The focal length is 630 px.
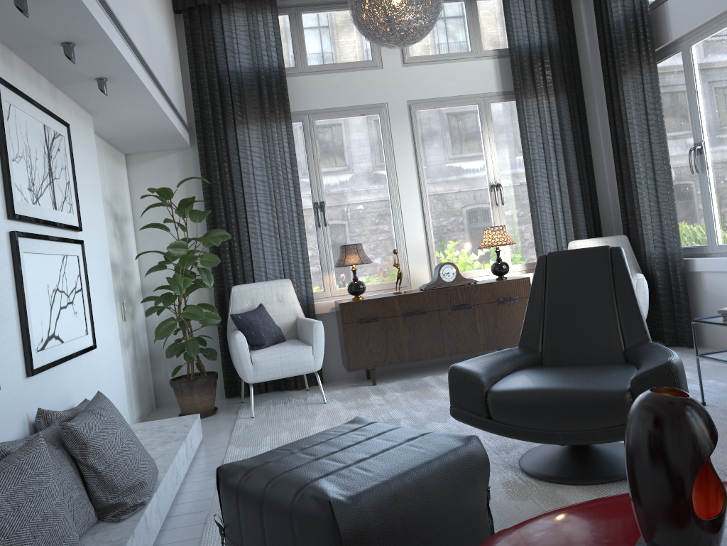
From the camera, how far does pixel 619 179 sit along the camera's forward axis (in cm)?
486

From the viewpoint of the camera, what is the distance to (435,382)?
14.0 feet

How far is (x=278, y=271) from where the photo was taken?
4639mm

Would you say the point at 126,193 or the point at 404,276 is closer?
the point at 126,193

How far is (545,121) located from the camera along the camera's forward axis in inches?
196

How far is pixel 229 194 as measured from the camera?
463 cm

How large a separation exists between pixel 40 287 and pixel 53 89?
1046 mm

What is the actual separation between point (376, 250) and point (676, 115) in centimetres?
235

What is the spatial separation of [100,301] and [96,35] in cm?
140

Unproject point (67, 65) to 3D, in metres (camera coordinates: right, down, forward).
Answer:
(-1.28, -0.79, 2.71)

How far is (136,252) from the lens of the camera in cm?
465

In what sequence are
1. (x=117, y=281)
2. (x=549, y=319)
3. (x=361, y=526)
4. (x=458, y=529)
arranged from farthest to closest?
1. (x=117, y=281)
2. (x=549, y=319)
3. (x=458, y=529)
4. (x=361, y=526)

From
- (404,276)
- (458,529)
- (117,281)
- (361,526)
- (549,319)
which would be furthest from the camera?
(404,276)

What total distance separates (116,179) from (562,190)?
11.0ft

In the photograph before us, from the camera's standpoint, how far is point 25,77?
2.59m

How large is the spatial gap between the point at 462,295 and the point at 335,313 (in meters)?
1.01

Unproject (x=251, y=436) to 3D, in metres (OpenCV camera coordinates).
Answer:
(-0.62, 1.04, 3.47)

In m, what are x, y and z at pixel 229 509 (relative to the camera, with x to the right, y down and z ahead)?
(-0.37, 0.72, 1.72)

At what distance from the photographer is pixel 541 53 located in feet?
16.5

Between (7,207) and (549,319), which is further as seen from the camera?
(549,319)

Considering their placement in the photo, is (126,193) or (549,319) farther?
(126,193)

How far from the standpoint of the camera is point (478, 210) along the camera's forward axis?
5.05 metres

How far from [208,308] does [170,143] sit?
47.8 inches
